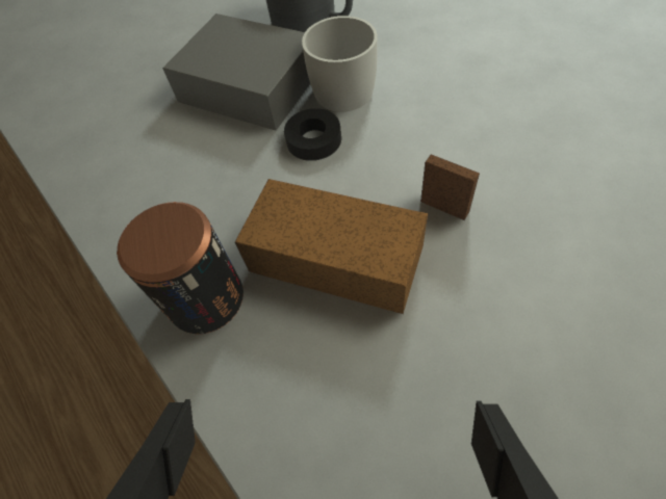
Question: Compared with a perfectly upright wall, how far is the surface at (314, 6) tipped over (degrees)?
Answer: 1 degree

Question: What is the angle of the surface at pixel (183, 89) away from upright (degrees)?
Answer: 0 degrees

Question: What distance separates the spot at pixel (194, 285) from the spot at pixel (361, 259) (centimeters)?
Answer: 13.8 centimeters

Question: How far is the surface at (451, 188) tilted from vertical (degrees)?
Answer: 0 degrees

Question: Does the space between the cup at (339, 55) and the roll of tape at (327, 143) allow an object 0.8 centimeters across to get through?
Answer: Yes

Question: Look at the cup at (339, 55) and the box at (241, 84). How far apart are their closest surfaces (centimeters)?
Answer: 0.5 centimeters

